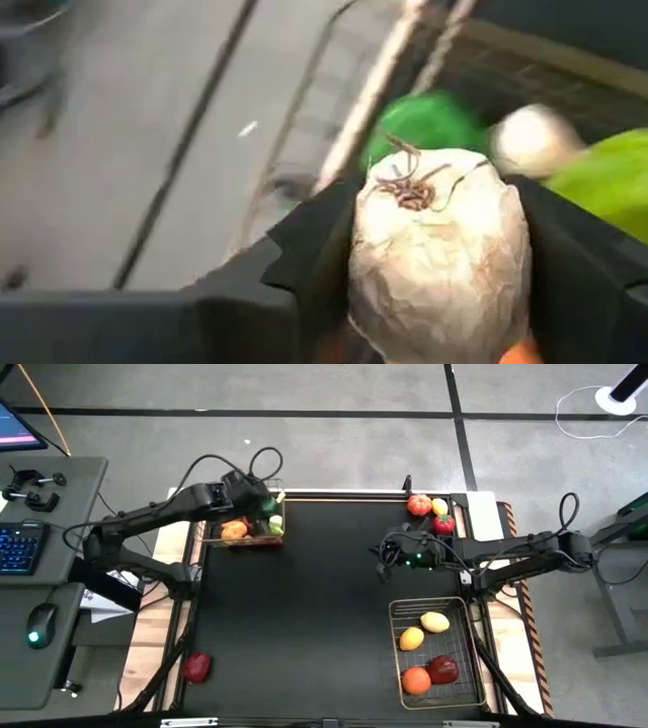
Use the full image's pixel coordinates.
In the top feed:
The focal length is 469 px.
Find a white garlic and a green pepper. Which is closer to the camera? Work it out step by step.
White garlic: at (436, 245), depth ≈ 8.4 cm
Green pepper: at (425, 122), depth ≈ 27.7 cm
Depths: 8.4 < 27.7
Closer to the camera: white garlic
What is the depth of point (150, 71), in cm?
205.8
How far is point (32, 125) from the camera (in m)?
2.548
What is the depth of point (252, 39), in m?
1.743
